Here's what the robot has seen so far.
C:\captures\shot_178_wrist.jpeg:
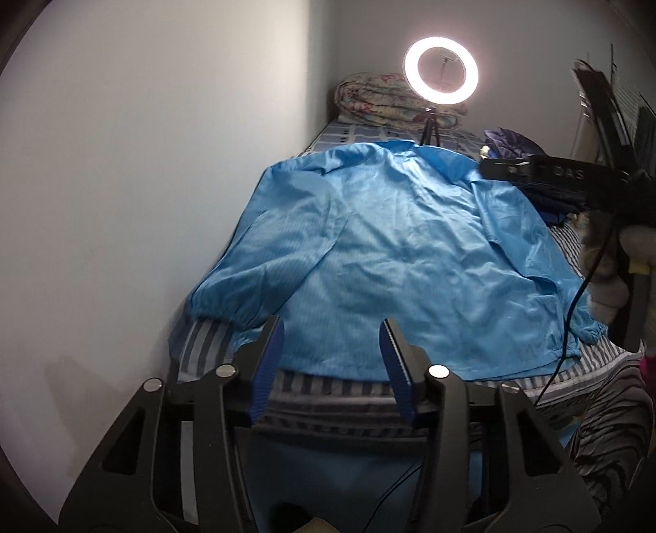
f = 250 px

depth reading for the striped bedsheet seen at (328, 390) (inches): 9.6
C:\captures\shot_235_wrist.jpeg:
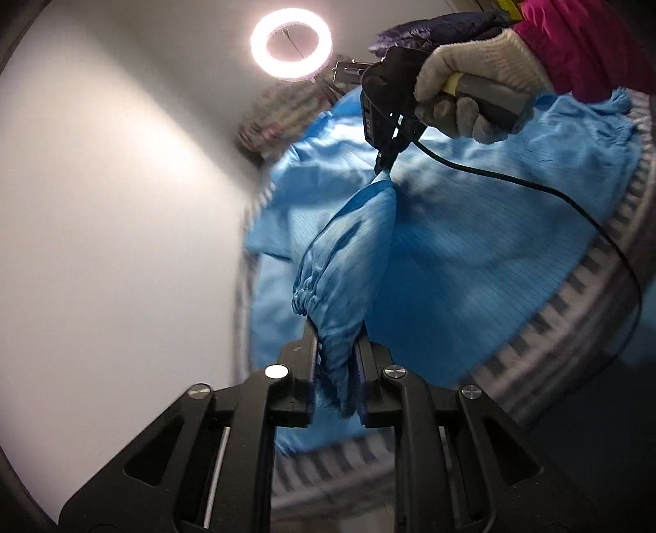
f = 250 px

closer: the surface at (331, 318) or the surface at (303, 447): surface at (331, 318)
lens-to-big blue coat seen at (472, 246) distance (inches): 7.5
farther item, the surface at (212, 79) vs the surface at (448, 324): surface at (212, 79)
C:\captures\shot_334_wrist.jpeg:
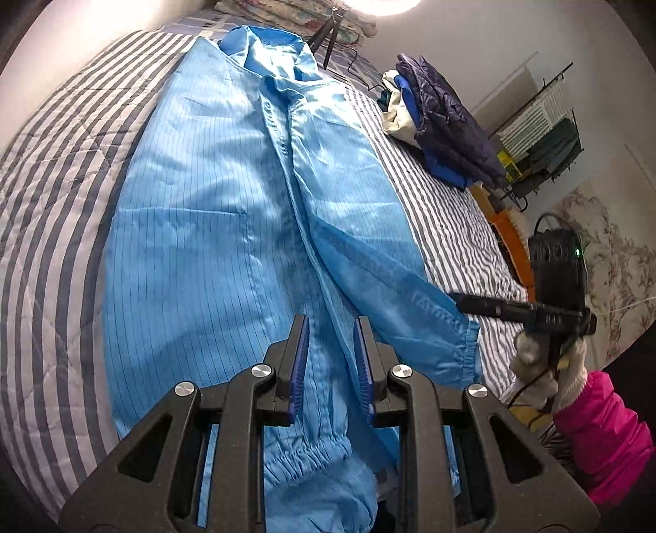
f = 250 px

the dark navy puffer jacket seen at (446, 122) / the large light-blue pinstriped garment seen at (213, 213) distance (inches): 17.1
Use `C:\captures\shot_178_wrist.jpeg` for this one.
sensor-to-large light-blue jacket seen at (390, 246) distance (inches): 16.5
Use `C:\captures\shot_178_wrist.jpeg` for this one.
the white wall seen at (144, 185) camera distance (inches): 8.4
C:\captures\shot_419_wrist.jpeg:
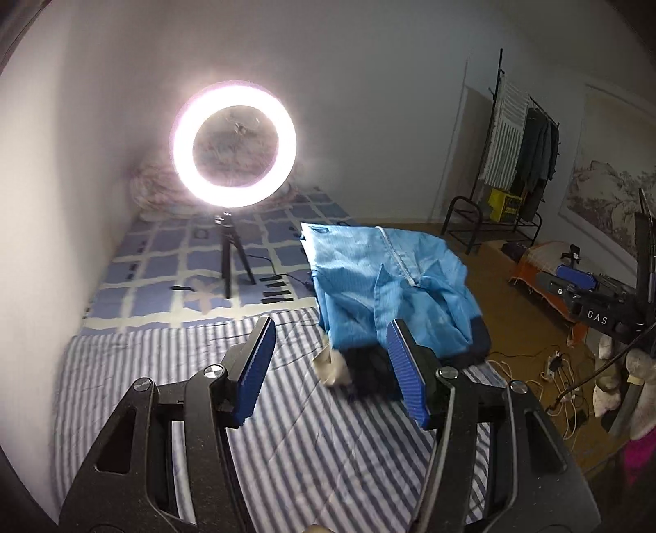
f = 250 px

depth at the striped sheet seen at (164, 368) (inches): 14.8
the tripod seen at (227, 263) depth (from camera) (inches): 22.9
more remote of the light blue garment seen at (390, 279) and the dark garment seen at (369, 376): light blue garment
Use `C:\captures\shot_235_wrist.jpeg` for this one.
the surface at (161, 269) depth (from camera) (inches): 12.3
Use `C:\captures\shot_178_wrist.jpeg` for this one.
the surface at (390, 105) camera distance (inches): 44.5
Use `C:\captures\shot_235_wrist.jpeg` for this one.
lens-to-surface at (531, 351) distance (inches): 4.4
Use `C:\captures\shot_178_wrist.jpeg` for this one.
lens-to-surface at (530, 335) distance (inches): 10.5
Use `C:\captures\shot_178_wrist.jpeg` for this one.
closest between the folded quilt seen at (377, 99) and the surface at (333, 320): surface at (333, 320)
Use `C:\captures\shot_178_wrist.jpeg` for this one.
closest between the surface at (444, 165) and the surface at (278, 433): surface at (278, 433)
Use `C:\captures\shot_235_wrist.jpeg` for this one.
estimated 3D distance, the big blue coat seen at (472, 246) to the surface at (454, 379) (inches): 4.4
